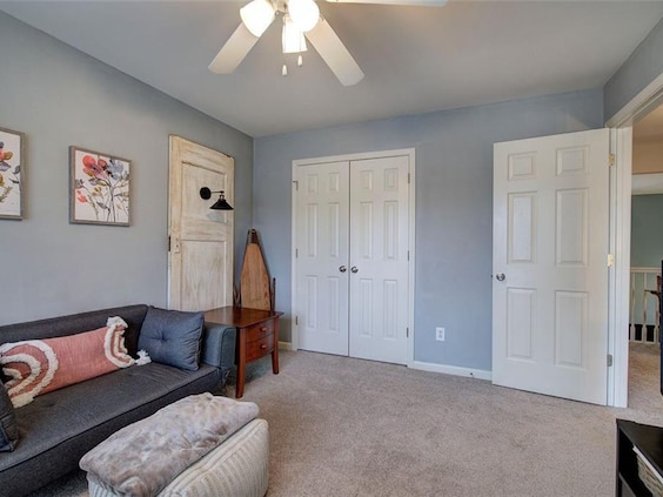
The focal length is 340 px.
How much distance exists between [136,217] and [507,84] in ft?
9.87

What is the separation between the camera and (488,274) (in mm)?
2898

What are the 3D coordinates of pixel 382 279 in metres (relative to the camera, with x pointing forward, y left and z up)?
(3.33, -0.51, -0.31)

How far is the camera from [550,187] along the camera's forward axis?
253 cm

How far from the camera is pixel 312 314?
3.67m

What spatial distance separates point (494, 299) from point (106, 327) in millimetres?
2841

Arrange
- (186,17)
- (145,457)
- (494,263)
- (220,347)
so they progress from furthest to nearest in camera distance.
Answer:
(494,263), (220,347), (186,17), (145,457)

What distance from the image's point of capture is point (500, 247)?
2.72m

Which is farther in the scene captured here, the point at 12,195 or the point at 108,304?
the point at 108,304

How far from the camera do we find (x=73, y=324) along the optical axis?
2.04 metres

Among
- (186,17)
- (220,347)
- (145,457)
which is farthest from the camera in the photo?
(220,347)

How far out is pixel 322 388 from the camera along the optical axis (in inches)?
107

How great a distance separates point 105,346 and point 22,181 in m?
1.05

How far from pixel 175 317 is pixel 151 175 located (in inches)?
46.5

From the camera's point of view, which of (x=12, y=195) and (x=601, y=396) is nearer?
(x=12, y=195)

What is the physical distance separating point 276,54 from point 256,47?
136 mm

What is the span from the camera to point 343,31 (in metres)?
1.94

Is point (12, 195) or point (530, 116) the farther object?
point (530, 116)

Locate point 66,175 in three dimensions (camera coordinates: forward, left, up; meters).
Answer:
(2.16, 1.67, 0.46)

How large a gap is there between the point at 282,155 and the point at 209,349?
90.6 inches

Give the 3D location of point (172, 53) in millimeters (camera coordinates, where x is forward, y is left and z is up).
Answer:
(2211, 1036, 1271)

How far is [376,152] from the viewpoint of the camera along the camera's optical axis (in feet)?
11.0

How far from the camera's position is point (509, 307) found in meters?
2.68
